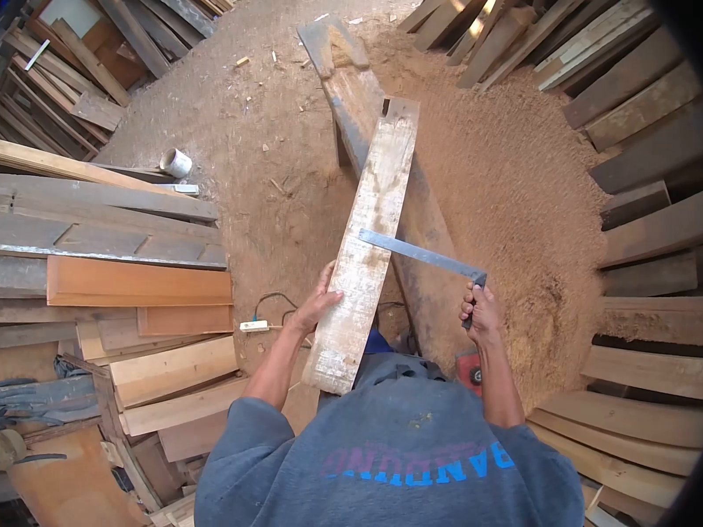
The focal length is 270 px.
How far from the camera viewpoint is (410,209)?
739 mm

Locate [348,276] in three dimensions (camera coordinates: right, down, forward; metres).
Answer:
(-0.006, 0.028, 0.576)

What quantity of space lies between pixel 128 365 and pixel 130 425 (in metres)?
0.26

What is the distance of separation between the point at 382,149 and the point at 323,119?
1.10 meters

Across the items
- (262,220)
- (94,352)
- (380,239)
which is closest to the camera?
(380,239)

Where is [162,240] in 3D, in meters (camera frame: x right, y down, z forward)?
(-0.895, -0.117, 1.063)

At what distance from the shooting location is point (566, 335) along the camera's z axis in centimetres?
69.7

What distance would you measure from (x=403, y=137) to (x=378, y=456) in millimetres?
691

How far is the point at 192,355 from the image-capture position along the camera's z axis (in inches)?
44.49

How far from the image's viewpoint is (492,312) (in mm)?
483

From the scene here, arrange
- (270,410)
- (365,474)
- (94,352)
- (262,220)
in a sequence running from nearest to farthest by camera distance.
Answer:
(365,474), (270,410), (94,352), (262,220)

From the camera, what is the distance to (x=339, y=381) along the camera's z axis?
520 millimetres

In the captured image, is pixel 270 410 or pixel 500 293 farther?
pixel 500 293

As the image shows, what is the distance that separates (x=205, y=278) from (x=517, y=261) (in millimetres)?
1464

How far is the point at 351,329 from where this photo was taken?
1.790 feet

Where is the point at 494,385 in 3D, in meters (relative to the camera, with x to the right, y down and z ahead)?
(0.271, 0.223, 0.417)

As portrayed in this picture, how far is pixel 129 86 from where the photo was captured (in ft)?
6.00

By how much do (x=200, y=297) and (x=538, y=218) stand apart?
1522mm

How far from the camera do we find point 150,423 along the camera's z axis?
2.391 feet

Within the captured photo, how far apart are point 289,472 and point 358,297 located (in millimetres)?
389

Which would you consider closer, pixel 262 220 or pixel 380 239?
pixel 380 239

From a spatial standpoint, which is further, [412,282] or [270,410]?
[412,282]

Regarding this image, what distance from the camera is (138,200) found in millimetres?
987
